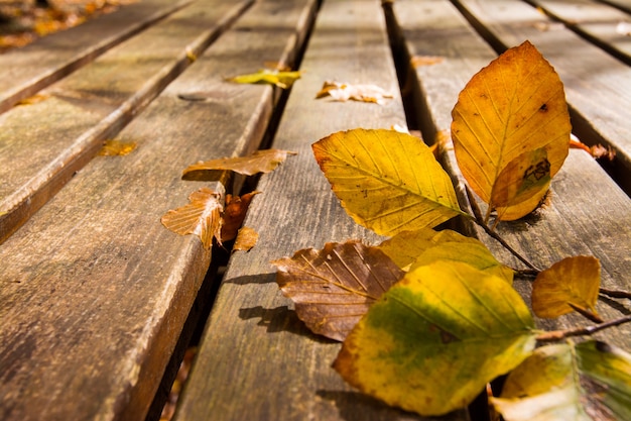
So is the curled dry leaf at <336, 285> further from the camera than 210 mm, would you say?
yep
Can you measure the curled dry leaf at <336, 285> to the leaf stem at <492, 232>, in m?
about 0.066 m
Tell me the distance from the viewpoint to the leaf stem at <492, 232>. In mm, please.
about 314 mm
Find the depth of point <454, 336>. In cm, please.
about 25.7 cm
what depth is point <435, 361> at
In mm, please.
about 254 mm
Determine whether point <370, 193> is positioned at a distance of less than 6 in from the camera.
nope
